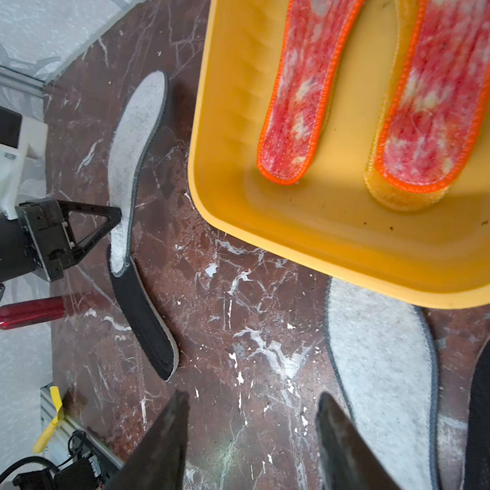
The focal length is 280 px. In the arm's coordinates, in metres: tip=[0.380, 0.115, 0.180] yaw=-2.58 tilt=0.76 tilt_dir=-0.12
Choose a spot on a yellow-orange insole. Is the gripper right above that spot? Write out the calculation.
Yellow-orange insole: pixel (400, 197)
Where the gripper would land: (370, 311)
Gap right in the image ≈ 0.023 m
Gap up in the image ≈ 0.085 m
Image right, in the arm's axes = (cos(yaw), sin(yaw)) = (cos(-2.58), sin(-2.58)) = (-0.846, -0.533)
Image up, in the arm's axes = (-sin(yaw), cos(yaw)) = (0.533, -0.846)
Move = gap right * image right + gap up * image up = 0.023 * (-0.846, -0.533) + 0.085 * (0.533, -0.846) = (0.026, -0.084) m
New position = tip + move = (0.380, 0.115) + (0.026, -0.084) = (0.406, 0.031) m
Distance to move = sqrt(0.026^2 + (-0.084)^2) = 0.088 m
Lined up (within 0.02 m)? 0.088 >= 0.02, so no
